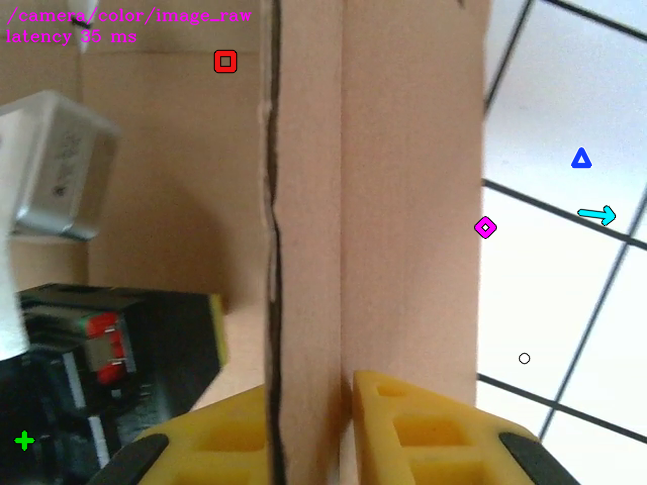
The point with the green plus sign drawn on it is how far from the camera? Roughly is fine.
0.11 metres
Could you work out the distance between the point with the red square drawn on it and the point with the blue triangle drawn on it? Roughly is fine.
0.20 metres
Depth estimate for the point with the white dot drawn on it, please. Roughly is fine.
0.22 metres
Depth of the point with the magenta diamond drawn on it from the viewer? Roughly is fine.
0.22 metres
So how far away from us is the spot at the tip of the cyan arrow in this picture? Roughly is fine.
0.21 metres
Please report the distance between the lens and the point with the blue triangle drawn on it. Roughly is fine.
0.21 metres
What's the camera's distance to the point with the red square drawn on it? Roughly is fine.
0.21 metres
